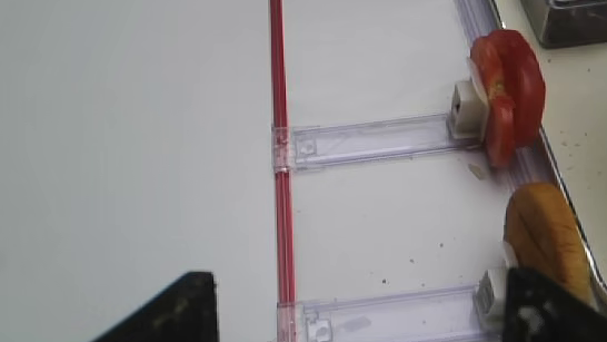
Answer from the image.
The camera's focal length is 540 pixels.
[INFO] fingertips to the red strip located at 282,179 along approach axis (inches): 10
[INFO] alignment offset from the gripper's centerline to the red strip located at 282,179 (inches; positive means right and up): -2, -3
